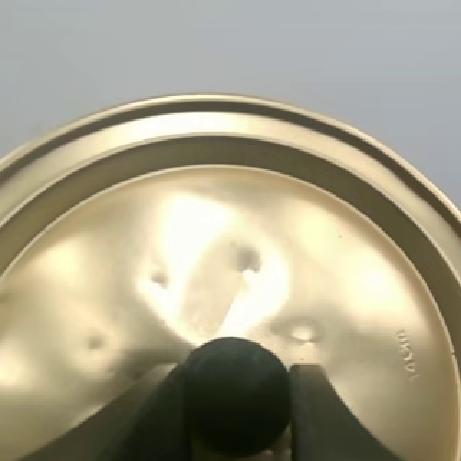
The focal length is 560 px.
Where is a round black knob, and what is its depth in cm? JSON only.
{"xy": [236, 379], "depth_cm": 12.2}
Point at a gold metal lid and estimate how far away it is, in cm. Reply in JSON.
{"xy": [175, 223], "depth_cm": 14.9}
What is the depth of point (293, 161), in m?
0.156
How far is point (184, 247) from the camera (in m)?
0.148
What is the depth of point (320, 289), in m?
0.151
